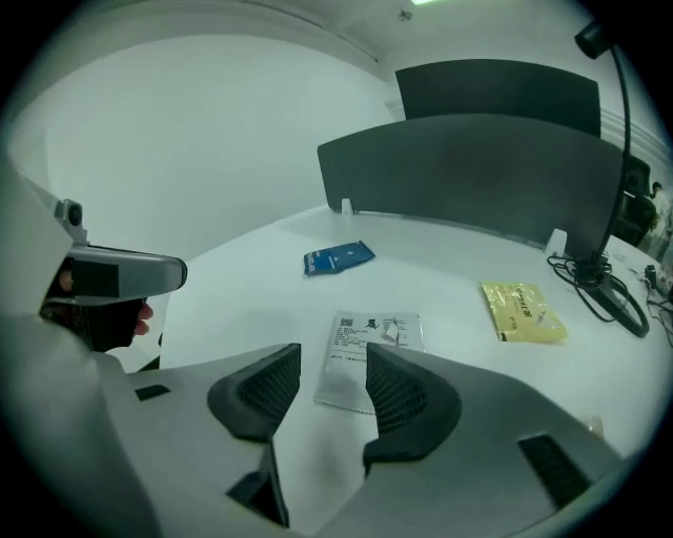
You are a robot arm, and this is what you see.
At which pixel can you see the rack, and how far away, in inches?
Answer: Rack not found.
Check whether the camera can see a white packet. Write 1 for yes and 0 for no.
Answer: 1
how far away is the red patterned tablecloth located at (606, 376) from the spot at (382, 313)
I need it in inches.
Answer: Can't see any red patterned tablecloth.
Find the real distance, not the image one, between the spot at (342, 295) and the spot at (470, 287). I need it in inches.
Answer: Roughly 6.8 in.
